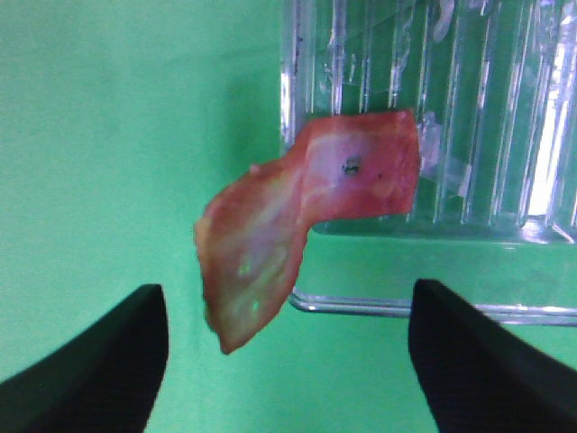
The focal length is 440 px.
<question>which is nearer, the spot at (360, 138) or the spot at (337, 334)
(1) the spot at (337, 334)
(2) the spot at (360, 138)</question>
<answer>(2)</answer>
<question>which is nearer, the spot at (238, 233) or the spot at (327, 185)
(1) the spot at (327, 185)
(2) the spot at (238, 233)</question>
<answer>(2)</answer>
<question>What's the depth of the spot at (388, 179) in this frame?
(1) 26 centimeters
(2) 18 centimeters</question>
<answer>(2)</answer>
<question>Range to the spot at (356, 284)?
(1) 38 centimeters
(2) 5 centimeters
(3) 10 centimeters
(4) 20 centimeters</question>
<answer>(4)</answer>
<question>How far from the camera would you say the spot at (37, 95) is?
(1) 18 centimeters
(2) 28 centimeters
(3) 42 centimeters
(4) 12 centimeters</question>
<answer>(1)</answer>
